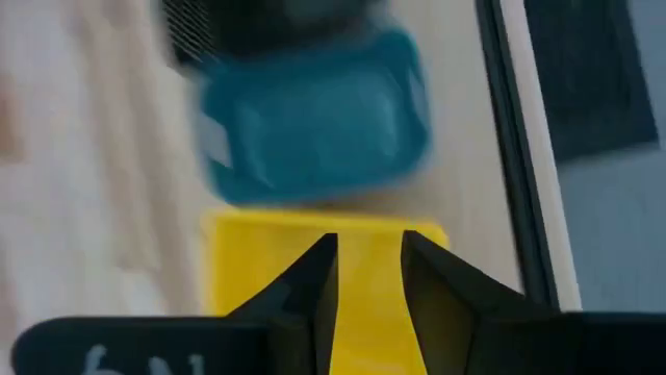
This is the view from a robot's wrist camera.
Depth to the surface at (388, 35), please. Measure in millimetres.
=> It's roughly 236 mm from the lens.
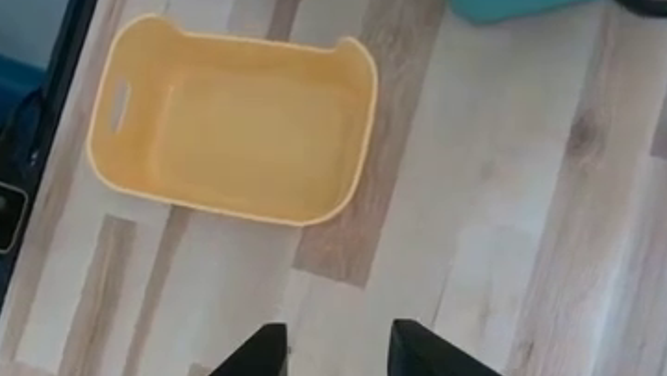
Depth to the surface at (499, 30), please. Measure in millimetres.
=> It's roughly 379 mm from the lens.
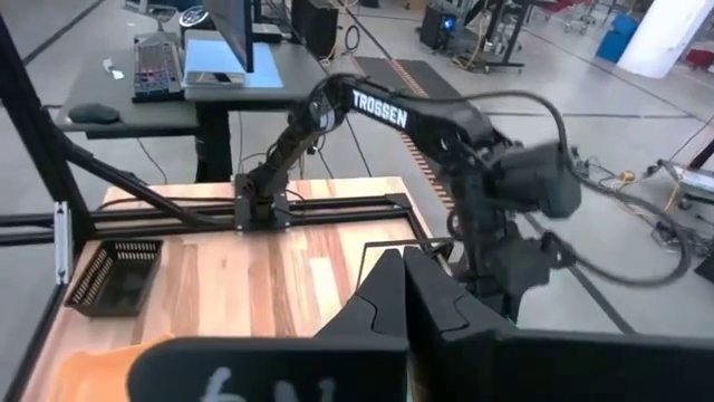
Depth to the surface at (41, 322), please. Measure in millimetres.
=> It's roughly 615 mm from the lens.
